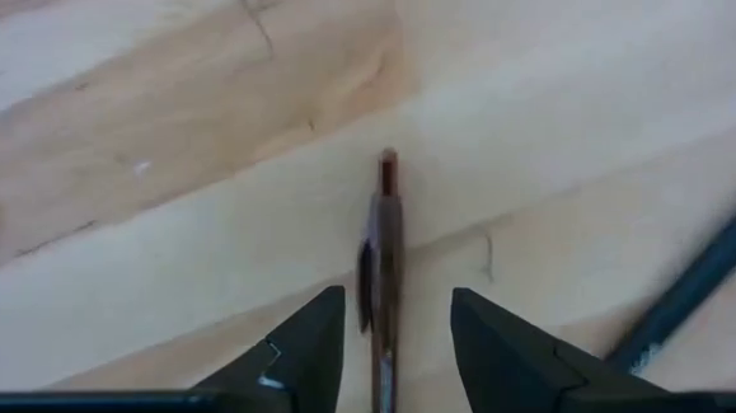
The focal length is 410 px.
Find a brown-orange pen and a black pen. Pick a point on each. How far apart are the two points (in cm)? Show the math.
Brown-orange pen: at (384, 254), depth: about 13.7 cm
Black pen: at (701, 275), depth: about 14.2 cm
Difference in the image plane: about 11.1 cm
Depth difference = 14.2 - 13.7 = 0.5 cm
Straight-line distance = sqrt(difference in the image plane^2 + depth difference^2) = sqrt(11.1^2 + 0.5^2) = 11.1 cm
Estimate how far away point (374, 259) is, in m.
0.139
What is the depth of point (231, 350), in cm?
15.3
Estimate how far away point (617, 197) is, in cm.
13.9
